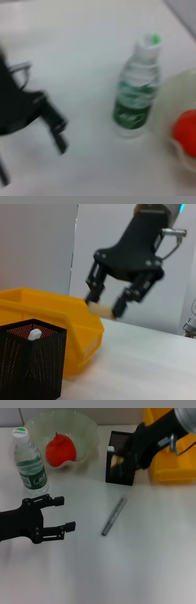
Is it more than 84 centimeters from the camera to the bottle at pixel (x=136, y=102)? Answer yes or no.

no

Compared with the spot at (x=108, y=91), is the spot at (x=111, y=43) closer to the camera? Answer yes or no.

no

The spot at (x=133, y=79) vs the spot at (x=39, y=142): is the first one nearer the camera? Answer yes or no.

yes

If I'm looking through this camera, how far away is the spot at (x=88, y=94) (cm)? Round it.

48

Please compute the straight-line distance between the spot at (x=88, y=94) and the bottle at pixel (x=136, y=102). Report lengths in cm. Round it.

15

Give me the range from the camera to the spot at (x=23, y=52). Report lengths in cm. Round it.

56

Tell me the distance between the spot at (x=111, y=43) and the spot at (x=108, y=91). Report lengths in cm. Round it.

15

